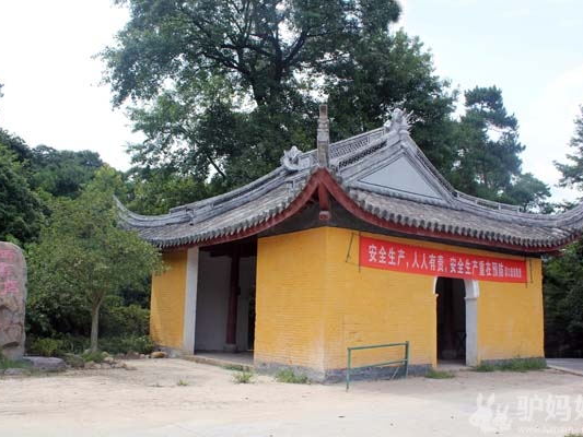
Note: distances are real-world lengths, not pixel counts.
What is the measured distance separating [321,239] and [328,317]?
1.13m

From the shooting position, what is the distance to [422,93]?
21721 mm

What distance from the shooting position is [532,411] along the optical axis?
648 centimetres

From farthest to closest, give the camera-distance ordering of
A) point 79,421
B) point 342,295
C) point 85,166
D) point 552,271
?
point 85,166, point 552,271, point 342,295, point 79,421

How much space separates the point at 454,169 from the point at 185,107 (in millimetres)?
11588

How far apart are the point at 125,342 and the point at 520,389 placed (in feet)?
24.0

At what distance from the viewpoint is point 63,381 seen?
7733 millimetres

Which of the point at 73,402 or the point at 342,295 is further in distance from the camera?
the point at 342,295

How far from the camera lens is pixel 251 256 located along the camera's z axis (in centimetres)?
1417

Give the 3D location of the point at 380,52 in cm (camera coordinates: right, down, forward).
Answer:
(316, -591, 2127)

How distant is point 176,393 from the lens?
7.04m

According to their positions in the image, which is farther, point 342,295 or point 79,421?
point 342,295

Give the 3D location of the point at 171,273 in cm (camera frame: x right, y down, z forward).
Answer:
(-250, 115, 1232)

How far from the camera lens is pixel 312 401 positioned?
6779mm

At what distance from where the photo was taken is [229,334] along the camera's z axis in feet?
42.6

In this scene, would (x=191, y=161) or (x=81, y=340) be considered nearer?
(x=81, y=340)

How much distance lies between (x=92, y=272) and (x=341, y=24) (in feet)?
47.7

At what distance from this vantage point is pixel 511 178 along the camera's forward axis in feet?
108

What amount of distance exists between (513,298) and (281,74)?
13551mm

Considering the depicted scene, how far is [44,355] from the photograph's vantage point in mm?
9983

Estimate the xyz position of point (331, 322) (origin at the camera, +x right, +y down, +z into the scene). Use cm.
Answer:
(58, 150, 854)

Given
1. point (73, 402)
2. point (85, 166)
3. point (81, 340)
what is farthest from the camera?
point (85, 166)

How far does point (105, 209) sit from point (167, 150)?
11626 mm
